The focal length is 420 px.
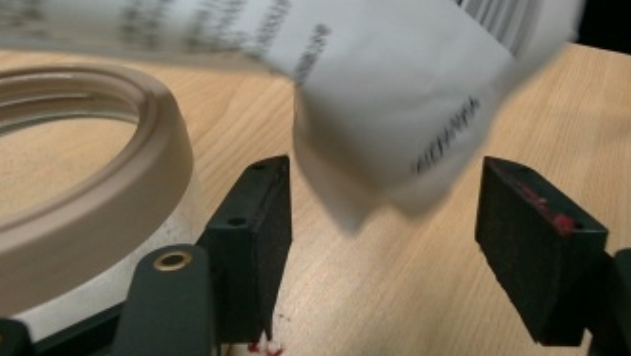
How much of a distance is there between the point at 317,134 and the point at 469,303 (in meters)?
0.111

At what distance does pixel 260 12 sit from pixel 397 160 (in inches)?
1.70

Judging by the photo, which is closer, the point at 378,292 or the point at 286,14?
the point at 286,14

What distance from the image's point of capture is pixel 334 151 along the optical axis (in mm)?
97

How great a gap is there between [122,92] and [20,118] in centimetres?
3.3

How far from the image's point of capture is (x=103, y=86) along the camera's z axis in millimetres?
122

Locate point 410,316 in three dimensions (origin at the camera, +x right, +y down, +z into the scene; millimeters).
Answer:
(37, 54, 161)

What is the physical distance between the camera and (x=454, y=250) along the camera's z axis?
0.605 feet

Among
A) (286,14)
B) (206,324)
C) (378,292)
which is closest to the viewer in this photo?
(206,324)

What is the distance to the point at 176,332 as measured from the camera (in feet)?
0.171

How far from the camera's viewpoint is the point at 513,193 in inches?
3.13

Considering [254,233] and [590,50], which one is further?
[590,50]

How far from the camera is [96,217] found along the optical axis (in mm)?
82

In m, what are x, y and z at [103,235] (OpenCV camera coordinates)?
(-0.041, 0.011, 0.084)

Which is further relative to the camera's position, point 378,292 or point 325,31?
point 378,292

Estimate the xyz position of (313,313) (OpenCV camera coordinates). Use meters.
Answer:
(0.000, 0.053, 0.164)

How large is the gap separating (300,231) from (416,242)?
5.4 cm

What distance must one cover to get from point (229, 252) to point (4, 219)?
1.67 inches

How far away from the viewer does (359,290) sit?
17.1 centimetres

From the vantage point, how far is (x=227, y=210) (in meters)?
0.077

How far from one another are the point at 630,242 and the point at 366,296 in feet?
0.424

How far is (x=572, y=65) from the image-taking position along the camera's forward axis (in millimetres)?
322

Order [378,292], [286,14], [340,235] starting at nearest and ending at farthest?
[286,14], [378,292], [340,235]
